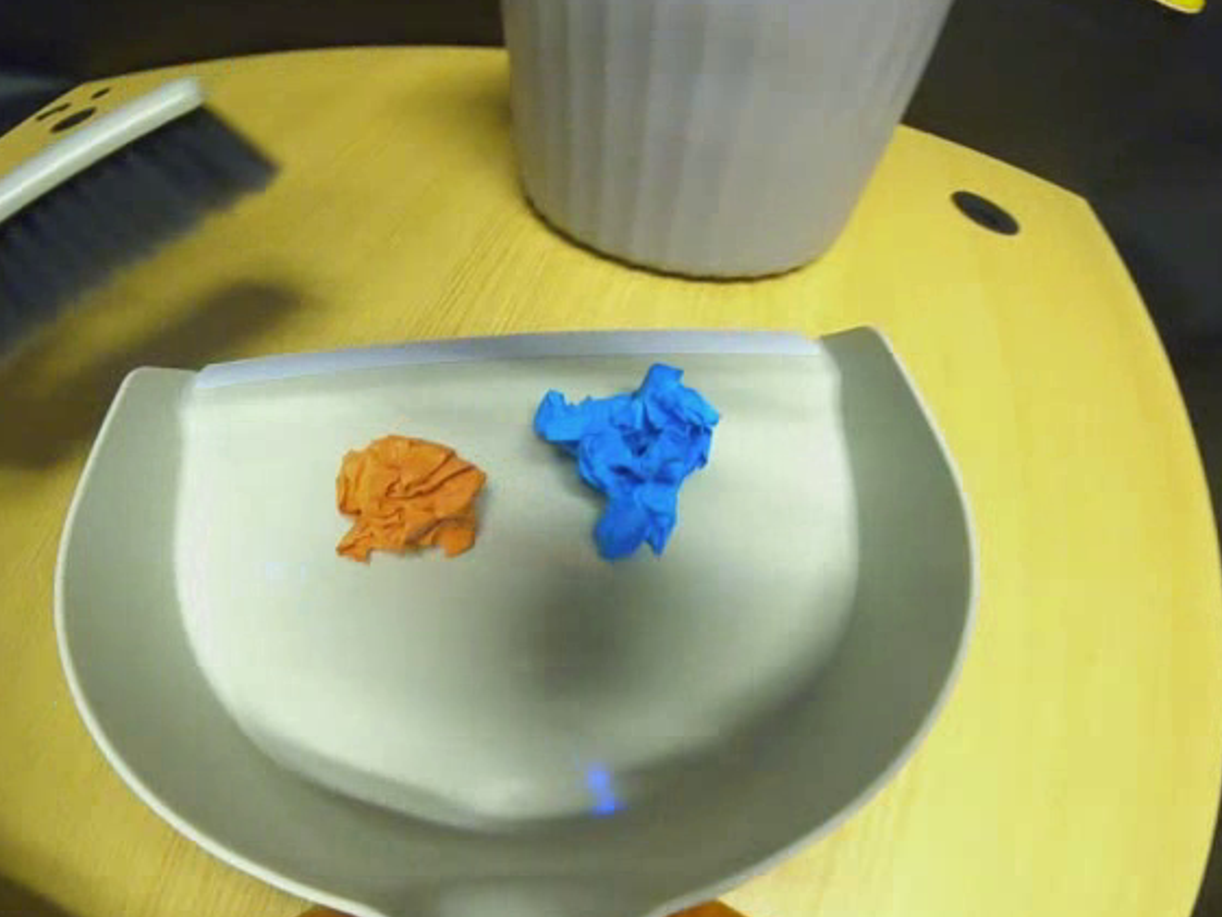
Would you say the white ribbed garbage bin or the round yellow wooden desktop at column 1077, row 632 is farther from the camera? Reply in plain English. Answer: The round yellow wooden desktop, by depth.
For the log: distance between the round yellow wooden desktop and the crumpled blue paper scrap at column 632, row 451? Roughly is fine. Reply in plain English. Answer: ~7 in
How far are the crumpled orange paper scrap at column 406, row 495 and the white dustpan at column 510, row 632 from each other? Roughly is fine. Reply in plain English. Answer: Roughly 2 in in a straight line.
